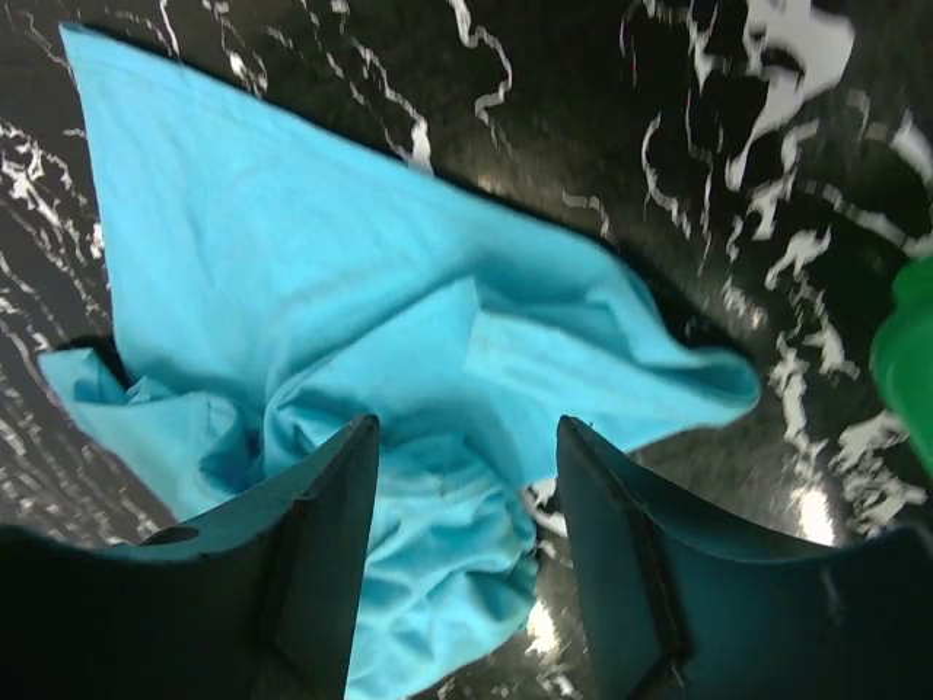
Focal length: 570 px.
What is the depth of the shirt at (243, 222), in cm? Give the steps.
True size ≈ 30.7 cm
Endpoints: (61, 38), (541, 523)
Size in the image = √((541 − 61)² + (523 − 38)²) = 682 px
Depth = focal length × true size / size in the image = 570 × 30.7 / 682 = 25.7 cm
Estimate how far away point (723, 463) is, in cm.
23.6
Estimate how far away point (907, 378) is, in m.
0.14
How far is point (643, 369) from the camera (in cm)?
20.0
